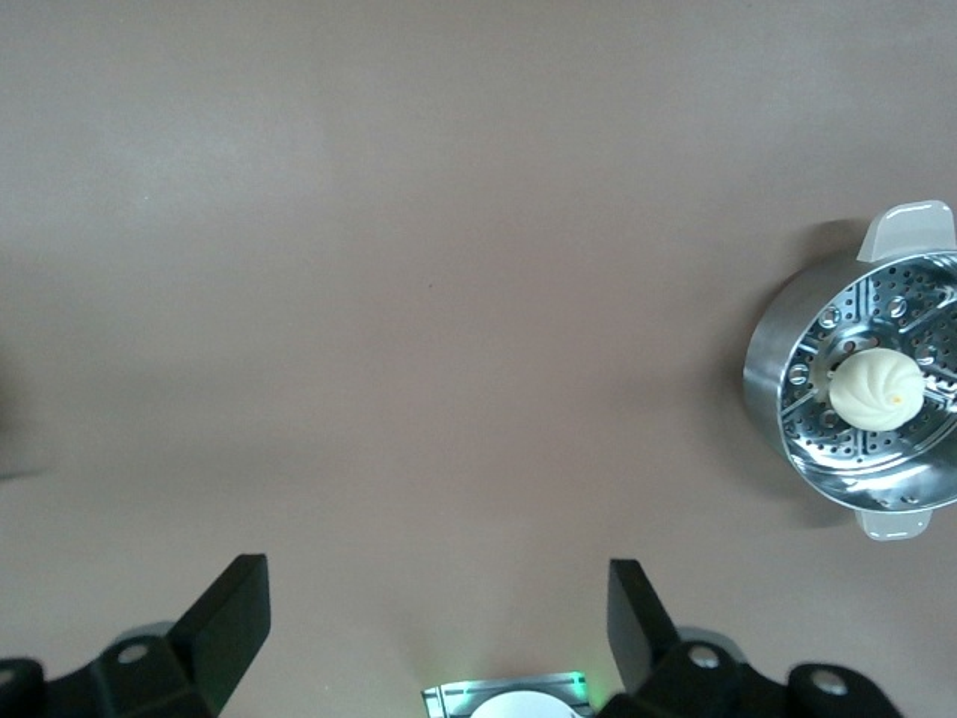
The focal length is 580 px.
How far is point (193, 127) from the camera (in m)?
0.518
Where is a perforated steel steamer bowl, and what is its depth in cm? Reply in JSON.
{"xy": [776, 374], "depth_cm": 49.9}
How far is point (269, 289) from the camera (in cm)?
56.0
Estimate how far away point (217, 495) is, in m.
0.627
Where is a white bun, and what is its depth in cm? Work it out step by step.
Position in the image: (878, 386)
Opposite edges: (853, 353), (901, 425)
Size in the image = sqrt((901 - 853)^2 + (425 - 353)^2) = 87 px
Physical size: about 7.8 cm
Distance from the camera = focal length * physical size / size in the image = 580 * 7.8 / 87 = 52.0 cm
